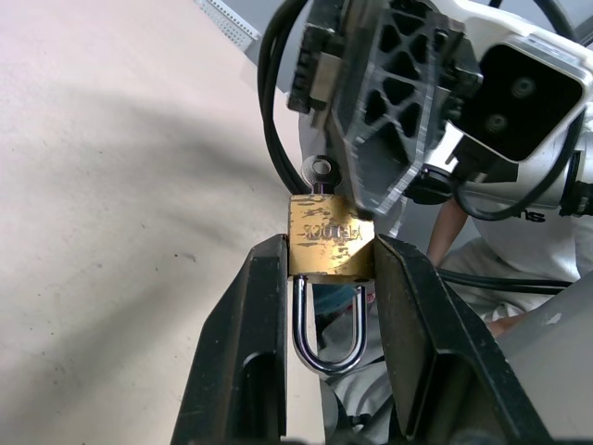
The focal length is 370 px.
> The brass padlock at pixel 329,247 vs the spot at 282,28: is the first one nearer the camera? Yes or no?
yes
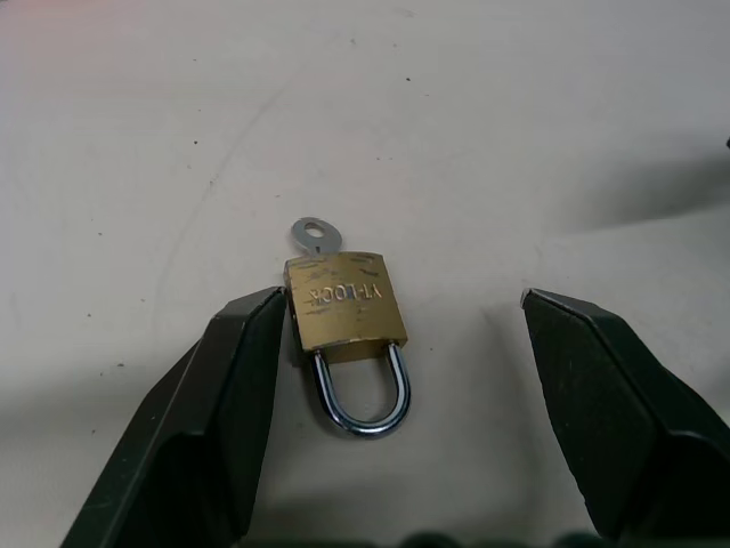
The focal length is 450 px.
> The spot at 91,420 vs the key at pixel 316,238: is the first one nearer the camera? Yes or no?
yes
